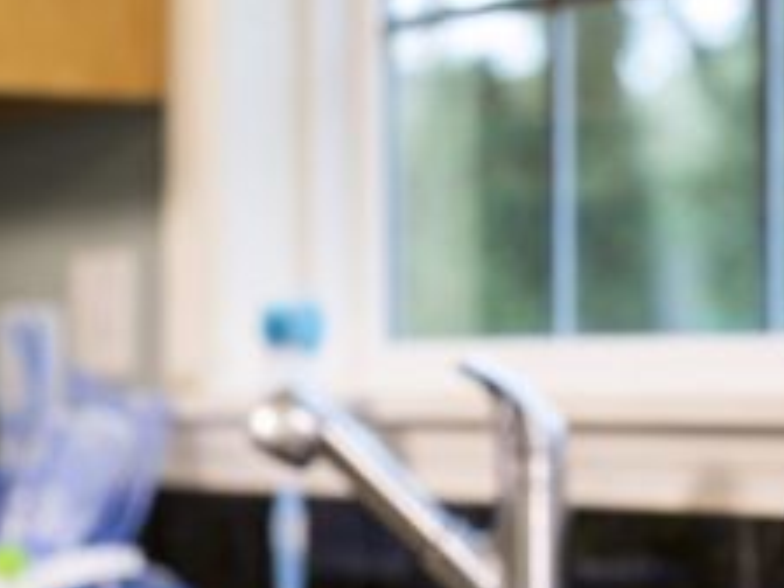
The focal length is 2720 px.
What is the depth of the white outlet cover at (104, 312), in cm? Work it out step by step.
Endpoints: (107, 244), (107, 378)
Physical size ~ 13.4 cm
Apparent size = 378 - 244 = 134 px
Distance = focal length * physical size / apparent size = 2720 * 13.4 / 134 = 272.0 cm
